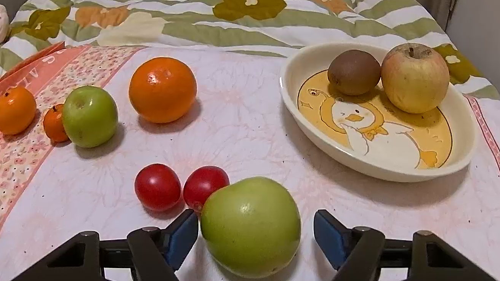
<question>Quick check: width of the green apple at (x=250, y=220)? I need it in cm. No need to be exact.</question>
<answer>5 cm</answer>
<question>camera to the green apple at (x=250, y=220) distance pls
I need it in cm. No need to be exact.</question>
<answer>12 cm</answer>
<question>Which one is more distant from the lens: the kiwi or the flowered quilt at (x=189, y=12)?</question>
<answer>the flowered quilt</answer>
